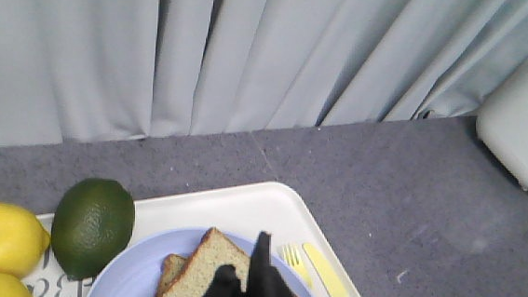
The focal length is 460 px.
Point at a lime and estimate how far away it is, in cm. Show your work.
Location: (95, 214)
Edge pixels: (56, 257), (126, 190)
Apparent span = √((126 − 56)² + (257 − 190)²) = 97 px
Physical span ≈ 7.9 cm
Distance from the camera = focal length × physical span ÷ apparent span = 460 × 7.9 ÷ 97 = 37.5 cm
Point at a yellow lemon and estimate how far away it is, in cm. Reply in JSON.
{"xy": [2, 237], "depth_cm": 33.4}
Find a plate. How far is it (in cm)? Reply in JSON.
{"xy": [122, 293], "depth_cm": 40.0}
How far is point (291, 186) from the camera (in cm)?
58.4
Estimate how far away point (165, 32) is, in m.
0.423
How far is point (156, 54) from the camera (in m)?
0.443
